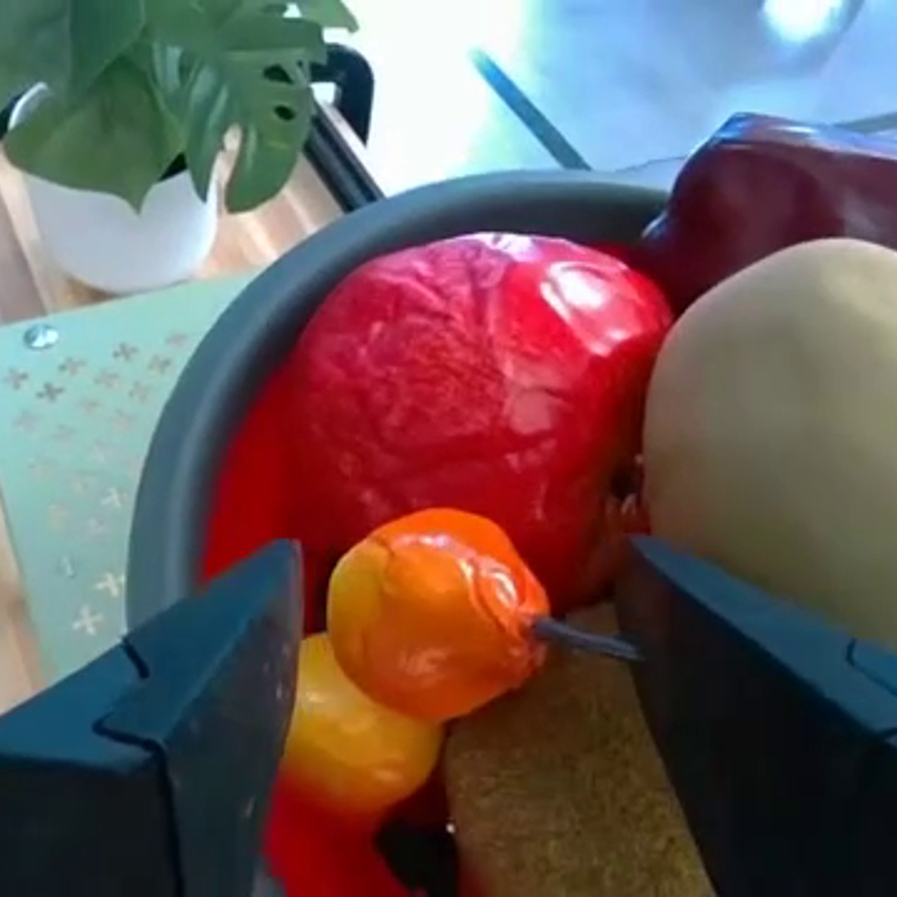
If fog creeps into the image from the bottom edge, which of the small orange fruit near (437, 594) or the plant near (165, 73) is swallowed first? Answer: the small orange fruit
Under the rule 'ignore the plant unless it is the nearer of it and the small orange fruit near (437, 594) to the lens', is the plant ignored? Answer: yes
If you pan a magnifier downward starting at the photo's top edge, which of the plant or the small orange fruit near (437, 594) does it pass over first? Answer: the plant
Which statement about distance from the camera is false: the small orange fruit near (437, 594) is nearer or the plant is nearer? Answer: the plant is nearer
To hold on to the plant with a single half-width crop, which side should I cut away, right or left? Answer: right
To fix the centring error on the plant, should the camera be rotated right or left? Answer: left
